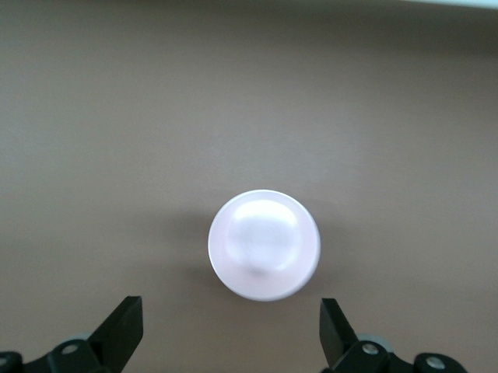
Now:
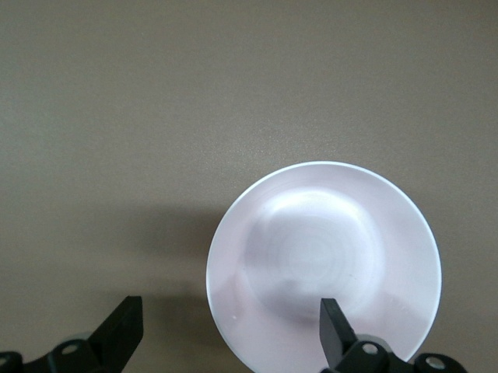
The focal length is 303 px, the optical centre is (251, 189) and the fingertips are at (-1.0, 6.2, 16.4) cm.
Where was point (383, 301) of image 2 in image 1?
[299, 261]
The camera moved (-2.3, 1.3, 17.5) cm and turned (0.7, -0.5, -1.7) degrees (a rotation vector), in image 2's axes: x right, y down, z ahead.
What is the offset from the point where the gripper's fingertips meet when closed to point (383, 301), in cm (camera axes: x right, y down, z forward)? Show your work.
Match in image 1: (299, 261)
Lens distortion: small
Corrected for the turn = (299, 261) rotated by (-0.7, 0.5, 1.7) degrees = (300, 266)
Disparity in x = 300 - 383 = -83 px
Pixels from centre = 300 - 251 = 49 px
Depth = (focal length × move right - pixels from centre × move ahead) / disparity = (303 × (-2.3) - 49 × 17.5) / (-83) = (-696.9 - 857.5) / (-83) = -1554.4 / (-83) = 18.7 cm
Right of the camera = (x - centre x) × depth / focal length = (383 - 251) × 18.7 / 303 = 8.1 cm
Down from the camera = (y - centre y) × depth / focal length = (301 - 189) × 18.7 / 303 = 6.9 cm
From the fingertips = (right, down, depth) - fingertips = (8.1, 6.9, 18.7) - (-1.0, 6.2, 16.4) = (9.1, 0.7, 2.3) cm
Would closing now pinch that exact spot? no
